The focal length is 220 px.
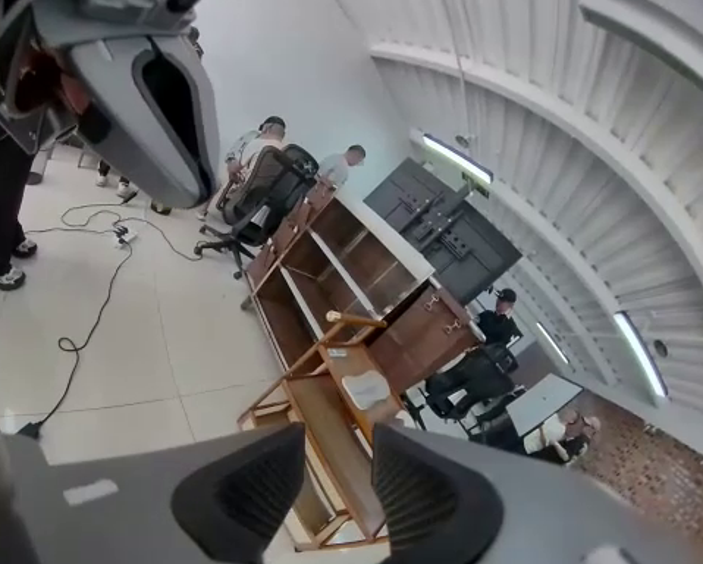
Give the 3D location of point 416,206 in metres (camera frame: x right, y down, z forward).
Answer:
(0.493, -0.584, 1.660)

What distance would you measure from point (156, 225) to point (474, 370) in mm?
2927

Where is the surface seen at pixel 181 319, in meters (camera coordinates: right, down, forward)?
(-0.977, 0.191, 1.062)

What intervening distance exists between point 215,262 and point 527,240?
4.458 metres

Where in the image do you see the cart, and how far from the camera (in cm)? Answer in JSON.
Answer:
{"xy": [317, 444], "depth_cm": 60.9}

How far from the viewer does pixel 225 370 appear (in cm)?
103.0

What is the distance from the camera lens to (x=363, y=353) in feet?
2.898

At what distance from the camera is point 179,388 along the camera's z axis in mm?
782

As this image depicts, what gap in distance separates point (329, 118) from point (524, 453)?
17.192 feet

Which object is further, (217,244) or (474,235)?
(217,244)

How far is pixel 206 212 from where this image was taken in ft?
6.559

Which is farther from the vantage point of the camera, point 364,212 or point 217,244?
point 217,244

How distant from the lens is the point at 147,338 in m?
0.827

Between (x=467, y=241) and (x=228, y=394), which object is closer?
(x=228, y=394)

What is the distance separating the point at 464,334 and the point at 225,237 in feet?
6.344

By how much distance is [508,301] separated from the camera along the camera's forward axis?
225.0 cm

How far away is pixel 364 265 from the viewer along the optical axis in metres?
1.554

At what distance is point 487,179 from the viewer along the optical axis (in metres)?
2.391
